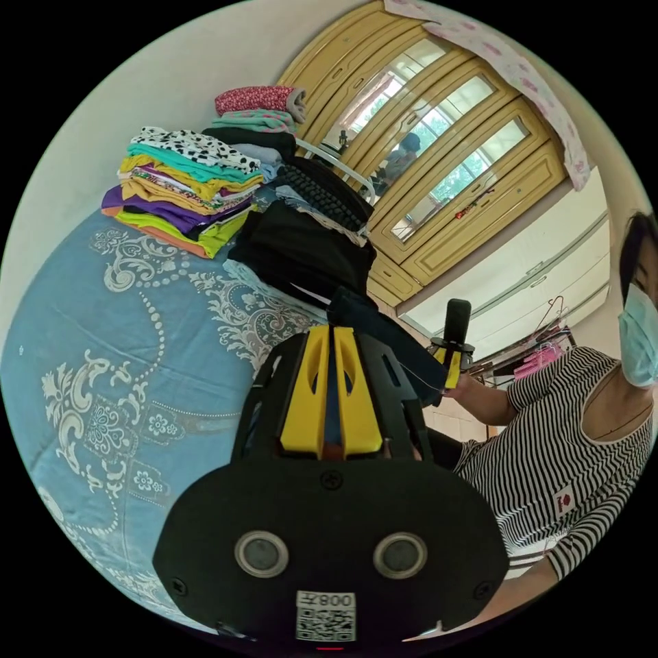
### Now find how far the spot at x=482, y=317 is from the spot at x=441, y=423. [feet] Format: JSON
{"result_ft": 5.2}

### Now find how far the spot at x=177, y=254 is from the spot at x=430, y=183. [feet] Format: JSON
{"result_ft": 6.1}

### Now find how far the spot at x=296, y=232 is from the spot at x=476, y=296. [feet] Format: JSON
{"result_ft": 7.8}

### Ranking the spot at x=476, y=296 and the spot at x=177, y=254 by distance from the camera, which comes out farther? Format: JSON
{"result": "spot at x=476, y=296"}

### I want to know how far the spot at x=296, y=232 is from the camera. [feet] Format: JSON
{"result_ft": 2.0}

